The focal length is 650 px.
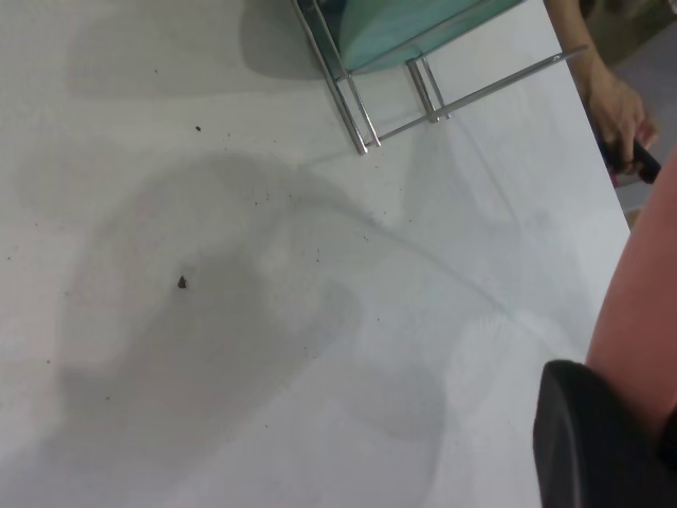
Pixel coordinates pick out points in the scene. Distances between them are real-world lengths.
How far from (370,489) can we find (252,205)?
13.1cm

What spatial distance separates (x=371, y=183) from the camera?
32.9cm

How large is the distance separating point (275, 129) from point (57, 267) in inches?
4.68

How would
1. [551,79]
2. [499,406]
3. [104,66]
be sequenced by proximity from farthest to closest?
[551,79] → [499,406] → [104,66]

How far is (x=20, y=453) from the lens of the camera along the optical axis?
0.179 metres

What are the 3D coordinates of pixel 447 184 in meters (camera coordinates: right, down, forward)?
(0.061, -0.046, 0.387)

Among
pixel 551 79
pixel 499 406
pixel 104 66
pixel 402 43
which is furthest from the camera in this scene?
pixel 551 79

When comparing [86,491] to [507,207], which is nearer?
[86,491]

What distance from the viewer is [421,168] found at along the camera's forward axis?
36.9 cm

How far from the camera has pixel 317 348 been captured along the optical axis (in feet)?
0.899

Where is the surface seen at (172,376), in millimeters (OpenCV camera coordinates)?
(-58, 39, 219)

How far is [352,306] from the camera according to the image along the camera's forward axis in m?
0.297

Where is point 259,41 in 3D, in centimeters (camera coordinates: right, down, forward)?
(-3.8, -9.8, 28.9)

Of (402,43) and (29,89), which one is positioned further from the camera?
(402,43)

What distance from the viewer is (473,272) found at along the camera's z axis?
15.27 inches

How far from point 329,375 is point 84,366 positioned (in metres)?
0.108

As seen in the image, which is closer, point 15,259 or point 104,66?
point 15,259

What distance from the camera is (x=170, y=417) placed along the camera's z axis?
0.215 metres

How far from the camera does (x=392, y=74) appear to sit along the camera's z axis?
0.368m

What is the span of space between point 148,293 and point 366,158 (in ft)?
0.491

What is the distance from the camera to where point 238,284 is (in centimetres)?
24.9

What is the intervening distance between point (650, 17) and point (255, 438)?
1.142 m

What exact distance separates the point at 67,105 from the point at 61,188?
29 mm
